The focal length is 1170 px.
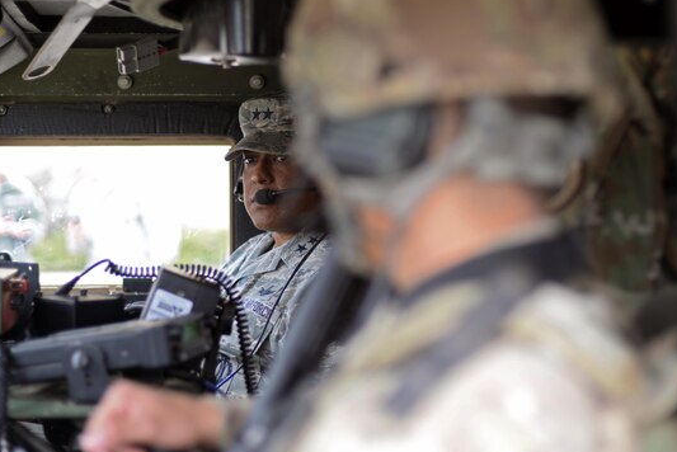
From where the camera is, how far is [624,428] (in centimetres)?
142

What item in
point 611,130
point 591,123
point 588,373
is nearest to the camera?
point 588,373

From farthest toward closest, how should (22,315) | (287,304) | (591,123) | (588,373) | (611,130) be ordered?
(287,304) → (22,315) → (611,130) → (591,123) → (588,373)

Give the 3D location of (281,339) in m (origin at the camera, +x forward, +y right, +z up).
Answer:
(3.98, -0.19, -0.38)

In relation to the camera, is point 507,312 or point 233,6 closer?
point 507,312

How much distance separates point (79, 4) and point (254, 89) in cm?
144

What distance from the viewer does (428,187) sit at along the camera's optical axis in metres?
1.52

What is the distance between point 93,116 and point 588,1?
9.51 feet

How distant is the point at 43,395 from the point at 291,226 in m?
1.70

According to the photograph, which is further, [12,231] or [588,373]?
[12,231]

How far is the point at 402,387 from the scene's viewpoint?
1.41 metres

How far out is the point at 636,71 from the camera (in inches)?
90.5

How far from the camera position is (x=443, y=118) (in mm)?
1548

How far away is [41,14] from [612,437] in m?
2.94

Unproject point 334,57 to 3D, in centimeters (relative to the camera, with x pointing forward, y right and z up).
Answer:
(158, -1, 23)

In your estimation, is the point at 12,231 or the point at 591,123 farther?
the point at 12,231

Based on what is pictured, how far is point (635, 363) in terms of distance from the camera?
1531 millimetres

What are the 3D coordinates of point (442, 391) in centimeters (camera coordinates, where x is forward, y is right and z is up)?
(138, 12, -20)

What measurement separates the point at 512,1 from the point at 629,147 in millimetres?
901

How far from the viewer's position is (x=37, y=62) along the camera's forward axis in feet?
11.6

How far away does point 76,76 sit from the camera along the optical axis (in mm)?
4142

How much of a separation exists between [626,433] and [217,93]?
307 cm

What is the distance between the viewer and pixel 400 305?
5.15 feet
